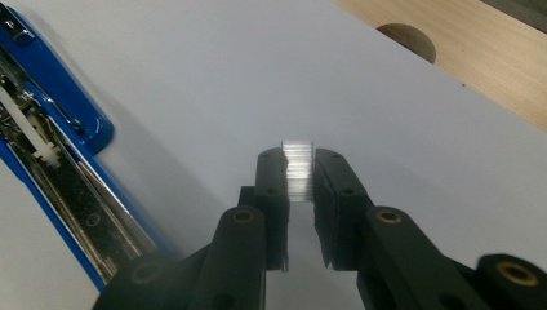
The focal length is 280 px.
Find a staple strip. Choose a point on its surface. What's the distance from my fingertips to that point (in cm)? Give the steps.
Where the fingertips would meet: pixel (295, 170), depth ≈ 11.2 cm
Staple strip: pixel (297, 169), depth ≈ 9.4 cm
Ahead = object depth - fingertip depth = 9.4 - 11.2 = -1.8 cm
Right of the fingertips ≈ -0.1 cm
Down from the fingertips ≈ -0.1 cm
Distance = sqrt(ahead^2 + right^2 + down^2) = sqrt((-1.8)^2 + (-0.1)^2 + (-0.1)^2) = 1.8 cm
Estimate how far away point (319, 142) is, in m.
0.153
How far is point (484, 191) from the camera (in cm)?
14.1
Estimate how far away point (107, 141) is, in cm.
15.2
